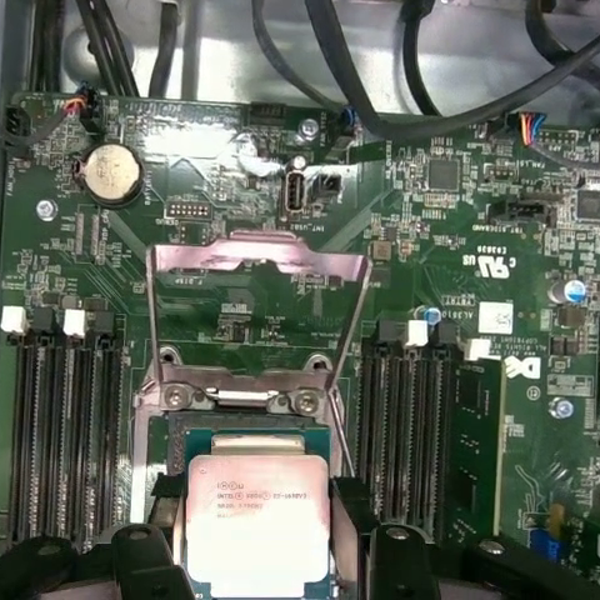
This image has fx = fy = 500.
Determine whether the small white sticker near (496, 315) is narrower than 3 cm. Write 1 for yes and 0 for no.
1
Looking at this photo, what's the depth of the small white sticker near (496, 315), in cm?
Approximately 19 cm
